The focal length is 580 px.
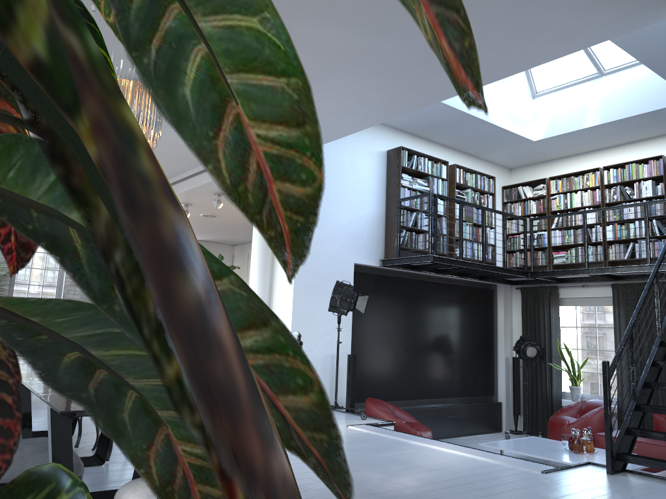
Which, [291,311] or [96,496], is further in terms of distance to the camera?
[291,311]

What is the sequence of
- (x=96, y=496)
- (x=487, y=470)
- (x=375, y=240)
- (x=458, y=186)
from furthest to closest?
(x=458, y=186), (x=375, y=240), (x=487, y=470), (x=96, y=496)

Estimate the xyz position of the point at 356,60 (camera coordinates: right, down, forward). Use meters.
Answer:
(0.20, -1.45, 5.05)

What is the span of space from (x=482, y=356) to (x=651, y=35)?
5551mm

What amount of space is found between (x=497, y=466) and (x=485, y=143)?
18.9ft

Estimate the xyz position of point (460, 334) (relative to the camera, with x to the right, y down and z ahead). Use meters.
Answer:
(2.04, 1.72, 9.20)

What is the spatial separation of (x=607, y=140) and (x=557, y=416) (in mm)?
4184

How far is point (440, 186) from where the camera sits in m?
8.71

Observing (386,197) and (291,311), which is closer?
(291,311)

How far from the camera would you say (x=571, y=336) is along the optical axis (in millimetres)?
9207

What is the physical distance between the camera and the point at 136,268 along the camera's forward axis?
279 mm

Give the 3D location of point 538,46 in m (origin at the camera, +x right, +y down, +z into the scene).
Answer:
(1.66, -1.46, 4.66)

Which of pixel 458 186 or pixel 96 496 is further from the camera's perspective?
pixel 458 186

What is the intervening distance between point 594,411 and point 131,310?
28.9 feet

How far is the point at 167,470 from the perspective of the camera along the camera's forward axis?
3.38ft

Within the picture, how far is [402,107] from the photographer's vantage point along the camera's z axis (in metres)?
6.03

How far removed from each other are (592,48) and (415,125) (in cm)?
260

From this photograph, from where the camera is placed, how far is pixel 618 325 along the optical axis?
8.43 m

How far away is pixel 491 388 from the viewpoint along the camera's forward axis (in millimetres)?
9522

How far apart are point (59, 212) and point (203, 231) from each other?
12.2 metres

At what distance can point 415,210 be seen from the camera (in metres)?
8.35

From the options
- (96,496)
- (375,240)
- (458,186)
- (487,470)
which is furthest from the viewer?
(458,186)

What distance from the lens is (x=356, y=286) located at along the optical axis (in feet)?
26.0
